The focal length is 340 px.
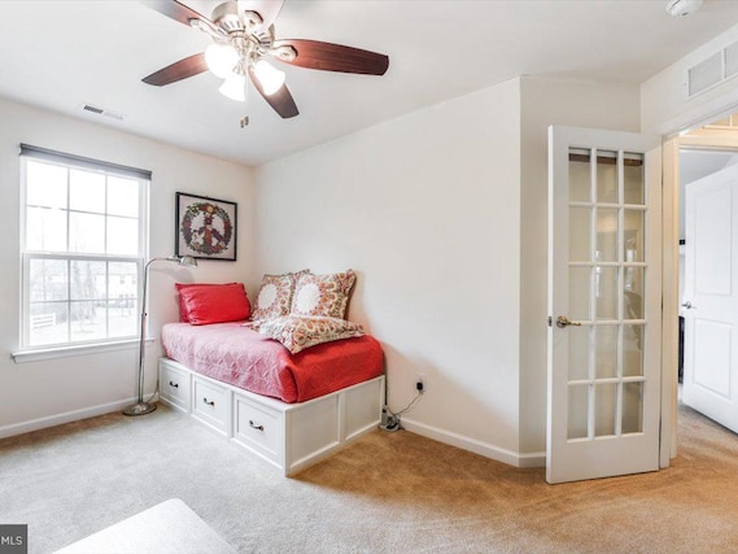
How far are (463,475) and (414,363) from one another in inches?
31.3

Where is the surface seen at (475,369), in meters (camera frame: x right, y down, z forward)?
(0.71, 0.62, 2.30)

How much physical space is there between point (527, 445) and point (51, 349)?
3.48 m

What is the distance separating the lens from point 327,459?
2.14 meters

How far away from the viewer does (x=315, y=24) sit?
5.41 feet

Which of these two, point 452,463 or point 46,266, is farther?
point 46,266

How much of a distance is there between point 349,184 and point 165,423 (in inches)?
97.1

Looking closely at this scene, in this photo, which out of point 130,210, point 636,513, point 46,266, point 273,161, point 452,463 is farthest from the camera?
point 273,161

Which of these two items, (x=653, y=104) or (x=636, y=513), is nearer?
(x=636, y=513)

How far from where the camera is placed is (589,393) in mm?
2050

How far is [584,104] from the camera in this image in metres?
2.20

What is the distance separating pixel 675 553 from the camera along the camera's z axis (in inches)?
58.2

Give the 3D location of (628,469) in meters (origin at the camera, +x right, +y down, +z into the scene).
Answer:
(1.52, 1.13, 2.05)

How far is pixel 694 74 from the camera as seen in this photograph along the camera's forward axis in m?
1.92

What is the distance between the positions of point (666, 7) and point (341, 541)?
2.82 metres

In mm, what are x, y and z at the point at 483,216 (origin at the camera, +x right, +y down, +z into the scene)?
(754, -406, 2277)

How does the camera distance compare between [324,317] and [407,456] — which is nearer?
[407,456]

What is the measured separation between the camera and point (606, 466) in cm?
202

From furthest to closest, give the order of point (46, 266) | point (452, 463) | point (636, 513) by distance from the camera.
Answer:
1. point (46, 266)
2. point (452, 463)
3. point (636, 513)

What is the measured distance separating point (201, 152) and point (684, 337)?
525 centimetres

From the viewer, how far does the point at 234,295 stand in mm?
3425

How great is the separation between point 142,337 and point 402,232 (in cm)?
246

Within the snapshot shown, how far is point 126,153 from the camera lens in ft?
9.45
